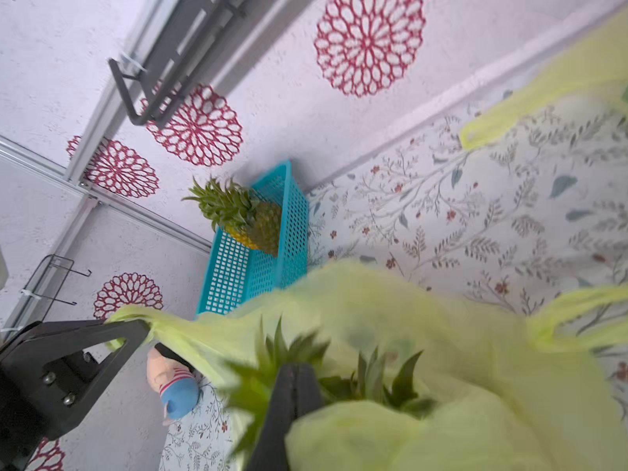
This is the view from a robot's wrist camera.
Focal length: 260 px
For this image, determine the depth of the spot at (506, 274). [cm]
Looks like 32.8 centimetres.

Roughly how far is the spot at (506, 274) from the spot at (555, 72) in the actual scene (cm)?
Roughly 27.1 centimetres in a straight line.

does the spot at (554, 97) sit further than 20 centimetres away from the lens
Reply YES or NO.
YES

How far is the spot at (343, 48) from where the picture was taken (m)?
Roughly 0.439 metres from the viewpoint.

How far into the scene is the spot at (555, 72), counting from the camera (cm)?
It's about 37.5 centimetres away.

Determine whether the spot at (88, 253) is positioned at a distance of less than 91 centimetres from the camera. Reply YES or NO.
YES

